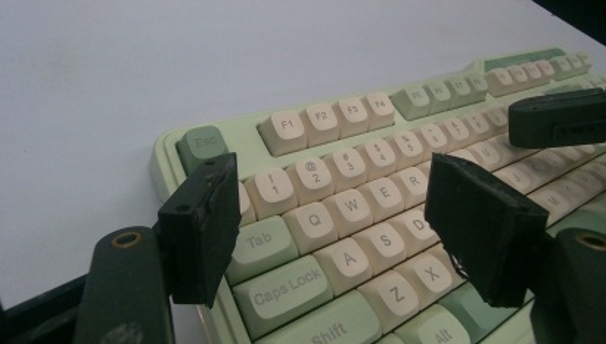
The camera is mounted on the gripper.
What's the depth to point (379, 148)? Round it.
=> That's 15 centimeters.
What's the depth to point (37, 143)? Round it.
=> That's 16 centimeters.
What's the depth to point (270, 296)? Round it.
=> That's 11 centimeters.
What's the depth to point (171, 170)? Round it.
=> That's 13 centimeters.
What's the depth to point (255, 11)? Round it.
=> That's 28 centimeters.
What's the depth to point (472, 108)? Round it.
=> That's 20 centimeters.
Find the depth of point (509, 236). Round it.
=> Roughly 7 centimeters.
